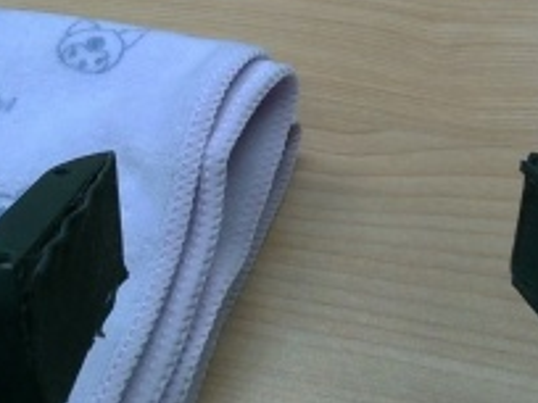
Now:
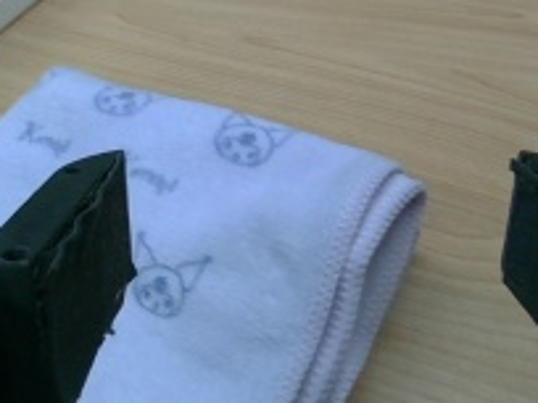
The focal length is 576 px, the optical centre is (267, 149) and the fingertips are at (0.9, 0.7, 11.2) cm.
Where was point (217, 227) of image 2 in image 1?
[59, 142]
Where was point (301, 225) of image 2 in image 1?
[153, 125]
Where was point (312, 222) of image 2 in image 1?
[164, 120]
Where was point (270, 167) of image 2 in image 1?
[120, 70]
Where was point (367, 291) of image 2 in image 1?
[234, 191]
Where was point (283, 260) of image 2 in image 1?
[135, 168]
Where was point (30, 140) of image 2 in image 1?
out of view
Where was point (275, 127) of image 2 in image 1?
[127, 29]
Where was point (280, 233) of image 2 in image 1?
[130, 137]
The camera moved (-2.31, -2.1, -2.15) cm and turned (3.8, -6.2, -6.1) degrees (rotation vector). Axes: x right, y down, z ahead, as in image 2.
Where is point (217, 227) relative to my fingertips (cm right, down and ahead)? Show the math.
Match in image 1: (59, 142)
Lens distortion: small
Without the rotation = (59, 142) rotated by (-3.8, 6.2, 6.1) degrees = (127, 162)
Parallax in x = 127 - 217 = -90 px
Pixels from centre = 127 - 267 = -140 px
Depth = (focal length × move right - pixels from centre × move ahead) / parallax = (576 × (-2.31) - (-140) × (-2.15)) / (-90) = (-1330.56 - 301) / (-90) = -1631.56 / (-90) = 18.1 cm
Right of the camera = (x - centre x) × depth / focal length = (217 - 267) × 18.1 / 576 = -1.6 cm
Down from the camera = (y - centre y) × depth / focal length = (227 - 149) × 18.1 / 576 = 2.5 cm
Offset = (right, down, depth) - fingertips = (-1.6, 2.5, 18.1) - (0.9, 0.7, 11.2) = (-2.5, 1.8, 6.9) cm
Between the fingers? no
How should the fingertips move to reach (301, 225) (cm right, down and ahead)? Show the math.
Match in image 1: (153, 125)
Lens distortion: small
Without the rotation = (153, 125) rotated by (-3.8, 6.2, 6.1) degrees = (218, 155)
Parallax in x = 218 - 301 = -83 px
Pixels from centre = 218 - 267 = -49 px
Depth = (focal length × move right - pixels from centre × move ahead) / parallax = (576 × (-2.31) - (-49) × (-2.15)) / (-83) = (-1330.56 - 105.35) / (-83) = -1435.91 / (-83) = 17.3 cm
Right of the camera = (x - centre x) × depth / focal length = (301 - 267) × 17.3 / 576 = 1.0 cm
Down from the camera = (y - centre y) × depth / focal length = (225 - 149) × 17.3 / 576 = 2.3 cm
Offset = (right, down, depth) - fingertips = (1.0, 2.3, 17.3) - (0.9, 0.7, 11.2) = (0.1, 1.6, 6.1) cm
Between the fingers? no
